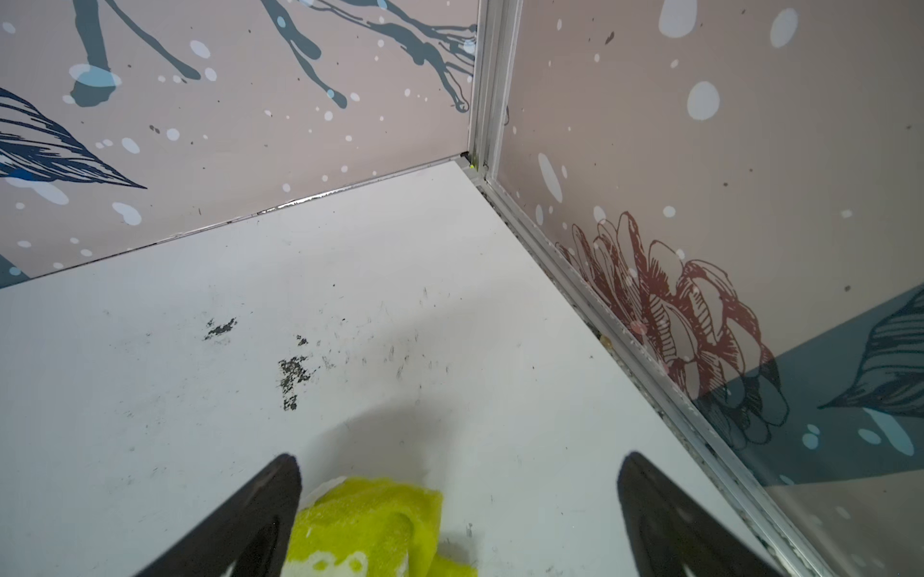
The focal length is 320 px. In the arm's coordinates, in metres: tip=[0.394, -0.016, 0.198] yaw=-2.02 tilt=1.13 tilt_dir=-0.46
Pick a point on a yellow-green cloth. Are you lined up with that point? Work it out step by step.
Yellow-green cloth: pixel (367, 532)
Spot straight below the gripper: (454, 523)
Error right in the image ≈ -0.048 m
Error up in the image ≈ -0.009 m
Image right, in the arm's axes = (cos(yaw), sin(yaw)) = (cos(-2.02), sin(-2.02)) = (-0.434, -0.901)
Image up, in the arm's axes = (-sin(yaw), cos(yaw)) = (0.901, -0.434)
Move = error right * image right + error up * image up = -0.048 * (-0.434, -0.901) + (-0.009) * (0.901, -0.434) = (0.013, 0.047) m
New position = tip + move = (0.394, -0.016) + (0.013, 0.047) = (0.407, 0.031) m
Distance to move = sqrt(0.013^2 + 0.047^2) = 0.049 m
Lined up (within 0.02 m)? 0.049 >= 0.02, so no
